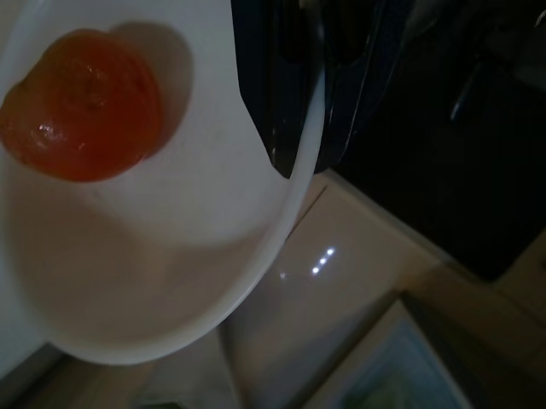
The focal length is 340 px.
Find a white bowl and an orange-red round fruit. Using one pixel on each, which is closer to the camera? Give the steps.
White bowl: pixel (165, 260), depth ≈ 13.9 cm
Orange-red round fruit: pixel (80, 121), depth ≈ 11.6 cm
Depths: 11.6 < 13.9
Answer: orange-red round fruit
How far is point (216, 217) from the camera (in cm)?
13.3
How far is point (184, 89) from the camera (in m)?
0.140
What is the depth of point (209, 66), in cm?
13.4
